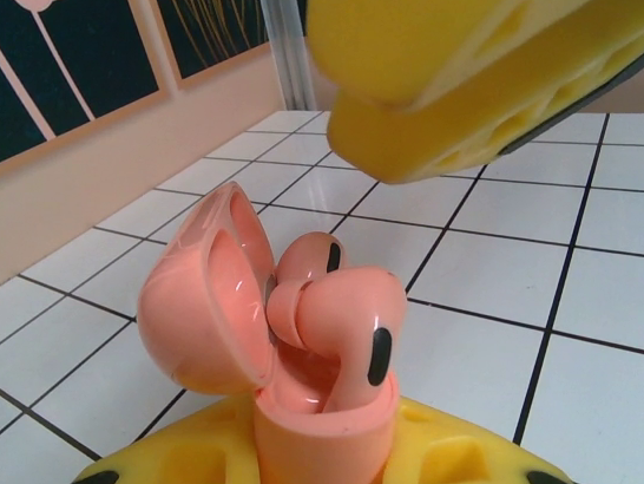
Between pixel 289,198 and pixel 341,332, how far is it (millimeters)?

Approximately 465 mm

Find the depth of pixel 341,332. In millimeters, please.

Approximately 66 mm

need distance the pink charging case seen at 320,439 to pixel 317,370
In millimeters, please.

Approximately 15 mm

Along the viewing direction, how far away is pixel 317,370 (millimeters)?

Approximately 73 mm

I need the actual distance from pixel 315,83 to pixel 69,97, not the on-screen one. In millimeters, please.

Approximately 430 mm

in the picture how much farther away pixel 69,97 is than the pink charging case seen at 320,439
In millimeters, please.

Approximately 452 mm

